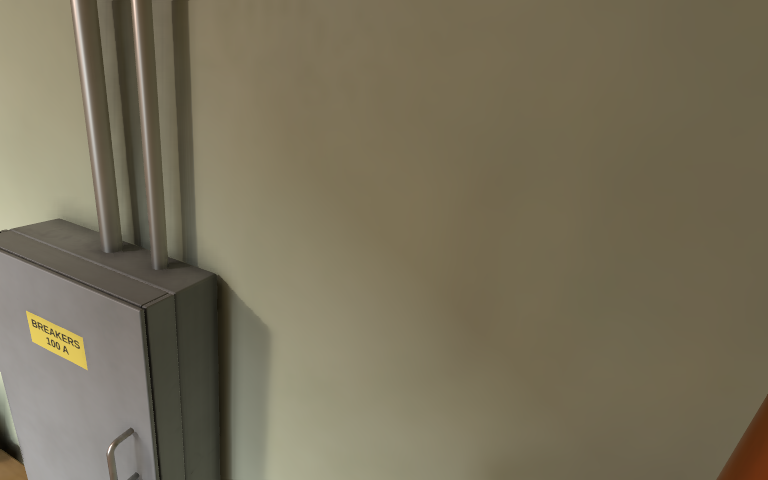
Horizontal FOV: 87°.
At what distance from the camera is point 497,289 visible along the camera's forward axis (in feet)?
1.310

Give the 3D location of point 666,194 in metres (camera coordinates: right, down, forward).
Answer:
(0.226, -0.036, 0.323)

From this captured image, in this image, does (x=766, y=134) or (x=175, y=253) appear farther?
(x=175, y=253)

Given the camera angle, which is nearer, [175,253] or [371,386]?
[371,386]

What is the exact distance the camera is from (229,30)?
16.93 inches

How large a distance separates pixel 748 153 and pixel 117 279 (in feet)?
2.087

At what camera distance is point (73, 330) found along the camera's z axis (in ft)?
1.650

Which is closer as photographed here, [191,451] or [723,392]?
[723,392]

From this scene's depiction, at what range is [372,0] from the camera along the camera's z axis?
0.366 m

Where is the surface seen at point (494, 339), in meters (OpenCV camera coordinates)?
(0.114, 0.103, 0.416)

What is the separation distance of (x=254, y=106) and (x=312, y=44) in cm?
9.7

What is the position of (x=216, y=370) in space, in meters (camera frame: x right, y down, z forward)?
(-0.246, 0.192, 0.592)

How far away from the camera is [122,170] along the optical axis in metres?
0.555

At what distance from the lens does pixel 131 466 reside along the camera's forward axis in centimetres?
54.7

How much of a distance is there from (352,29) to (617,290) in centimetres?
34.0

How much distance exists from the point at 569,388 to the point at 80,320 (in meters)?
0.563

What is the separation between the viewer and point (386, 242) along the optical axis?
1.415 ft

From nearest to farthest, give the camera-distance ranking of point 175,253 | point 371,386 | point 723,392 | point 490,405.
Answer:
point 723,392, point 490,405, point 371,386, point 175,253

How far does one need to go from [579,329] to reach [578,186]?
0.446ft

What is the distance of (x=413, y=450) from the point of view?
501 mm

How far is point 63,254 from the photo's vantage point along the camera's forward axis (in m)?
0.532

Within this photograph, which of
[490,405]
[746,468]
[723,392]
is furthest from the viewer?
[490,405]

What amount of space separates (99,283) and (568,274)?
520mm
